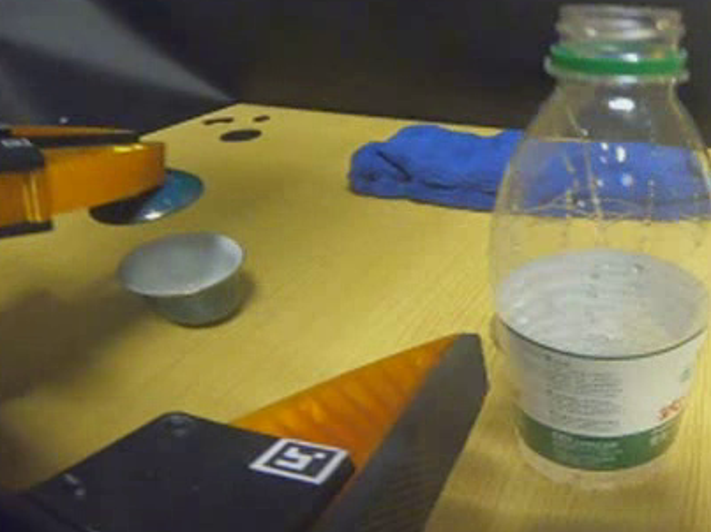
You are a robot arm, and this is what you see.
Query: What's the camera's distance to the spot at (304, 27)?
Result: 71.9 centimeters
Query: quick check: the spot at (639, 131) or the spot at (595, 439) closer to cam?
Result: the spot at (639, 131)
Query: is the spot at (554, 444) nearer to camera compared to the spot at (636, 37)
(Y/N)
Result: N
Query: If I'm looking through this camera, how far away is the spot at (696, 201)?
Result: 13.4 centimeters
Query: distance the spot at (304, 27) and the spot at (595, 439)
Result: 69.9 centimeters
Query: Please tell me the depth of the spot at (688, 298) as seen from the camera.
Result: 14.4 centimeters
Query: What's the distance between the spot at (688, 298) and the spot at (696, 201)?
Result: 3.3 centimeters
